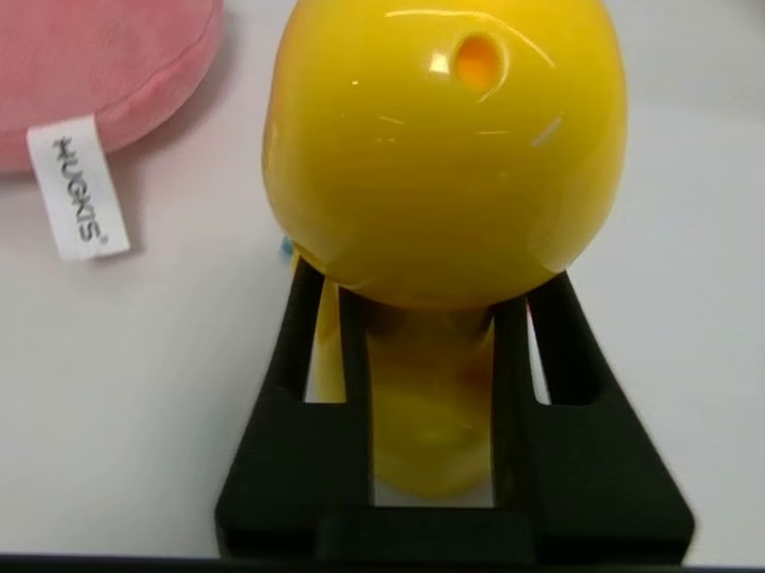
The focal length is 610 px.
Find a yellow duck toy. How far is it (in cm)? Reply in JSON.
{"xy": [445, 130], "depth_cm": 7.2}
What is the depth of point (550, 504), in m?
0.068
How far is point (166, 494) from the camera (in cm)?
16.5
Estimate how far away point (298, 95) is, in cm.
7.7
